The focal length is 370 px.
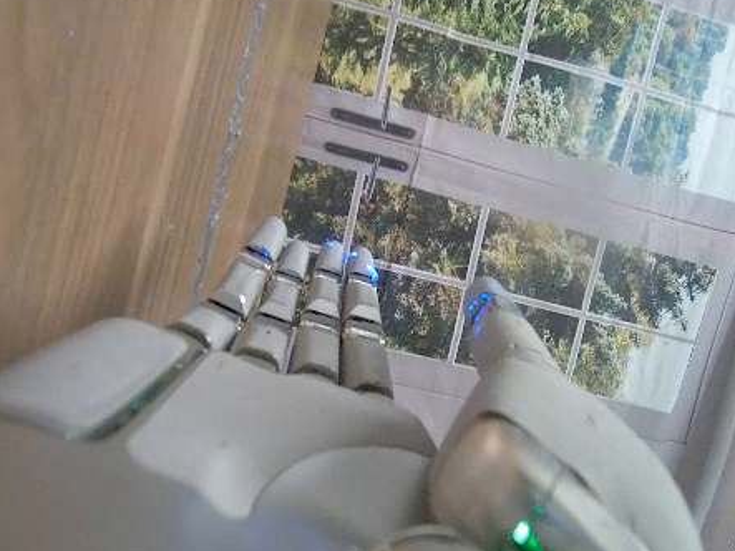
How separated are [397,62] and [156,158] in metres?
0.441

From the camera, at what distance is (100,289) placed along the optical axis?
0.573 feet

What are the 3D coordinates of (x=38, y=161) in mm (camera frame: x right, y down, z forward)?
(-109, -35, 127)

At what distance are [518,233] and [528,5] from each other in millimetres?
302

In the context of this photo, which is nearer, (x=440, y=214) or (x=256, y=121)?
(x=256, y=121)

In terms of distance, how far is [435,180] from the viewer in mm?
551

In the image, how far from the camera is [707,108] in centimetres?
56.0

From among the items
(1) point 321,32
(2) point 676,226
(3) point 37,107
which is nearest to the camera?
(3) point 37,107

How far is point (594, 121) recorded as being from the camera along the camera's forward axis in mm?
556

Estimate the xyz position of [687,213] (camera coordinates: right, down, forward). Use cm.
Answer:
(49.8, -8.9, 57.0)

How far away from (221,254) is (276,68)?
0.168 meters

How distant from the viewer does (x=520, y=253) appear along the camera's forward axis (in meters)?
0.565

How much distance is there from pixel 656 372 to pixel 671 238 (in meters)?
0.200

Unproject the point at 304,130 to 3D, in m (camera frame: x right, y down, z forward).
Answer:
(-0.089, -0.191, 0.538)

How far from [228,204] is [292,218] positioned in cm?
22.8

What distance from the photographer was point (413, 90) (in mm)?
544

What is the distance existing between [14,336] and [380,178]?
46.3 cm

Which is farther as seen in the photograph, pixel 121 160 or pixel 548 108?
pixel 548 108

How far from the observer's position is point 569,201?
0.564 meters

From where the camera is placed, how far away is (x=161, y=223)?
0.216 meters

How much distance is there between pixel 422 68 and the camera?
0.544 metres

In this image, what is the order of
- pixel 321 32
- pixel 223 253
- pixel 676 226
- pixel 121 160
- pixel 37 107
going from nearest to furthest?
1. pixel 37 107
2. pixel 121 160
3. pixel 223 253
4. pixel 321 32
5. pixel 676 226

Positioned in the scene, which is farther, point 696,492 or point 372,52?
point 696,492
